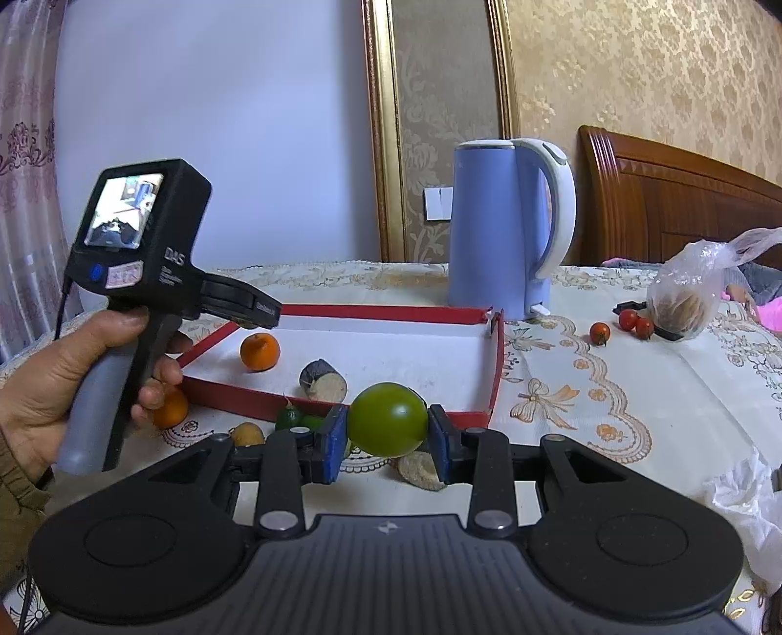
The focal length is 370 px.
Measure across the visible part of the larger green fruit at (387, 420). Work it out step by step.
True size ≈ 2.9 cm
Opposite edges: (387, 382), (387, 457)
Size in the image = 457 - 382 = 75 px
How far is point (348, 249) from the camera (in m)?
1.092
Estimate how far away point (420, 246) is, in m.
1.001
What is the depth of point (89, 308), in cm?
111.4
